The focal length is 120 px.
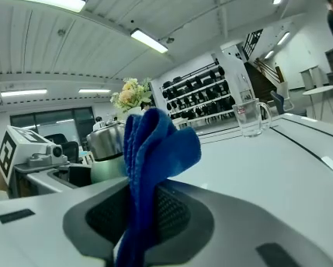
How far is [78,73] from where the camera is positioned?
236.5 cm

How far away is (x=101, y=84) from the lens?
129.51 inches

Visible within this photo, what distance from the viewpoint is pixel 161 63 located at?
368.3 centimetres

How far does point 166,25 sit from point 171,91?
1907 mm

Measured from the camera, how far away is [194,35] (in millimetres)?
2583

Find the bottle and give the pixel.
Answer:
[102,149]

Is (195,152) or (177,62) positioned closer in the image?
(195,152)

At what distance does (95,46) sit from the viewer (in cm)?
176.5

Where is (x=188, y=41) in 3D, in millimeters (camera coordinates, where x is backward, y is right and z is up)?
(-2805, 728, 2581)

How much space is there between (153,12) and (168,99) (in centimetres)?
244.1

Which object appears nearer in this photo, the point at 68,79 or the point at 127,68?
the point at 68,79

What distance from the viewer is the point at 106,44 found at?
1.874 m

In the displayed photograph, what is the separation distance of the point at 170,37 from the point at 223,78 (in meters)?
1.764

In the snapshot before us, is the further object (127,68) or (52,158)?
(127,68)

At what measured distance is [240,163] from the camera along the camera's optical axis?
0.218m

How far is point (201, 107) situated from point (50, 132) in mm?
5306

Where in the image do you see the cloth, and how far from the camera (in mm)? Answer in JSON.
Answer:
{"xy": [155, 156], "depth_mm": 94}

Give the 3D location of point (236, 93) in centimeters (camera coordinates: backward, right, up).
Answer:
(-297.7, 196.1, 105.4)

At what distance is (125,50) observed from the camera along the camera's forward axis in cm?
231.9
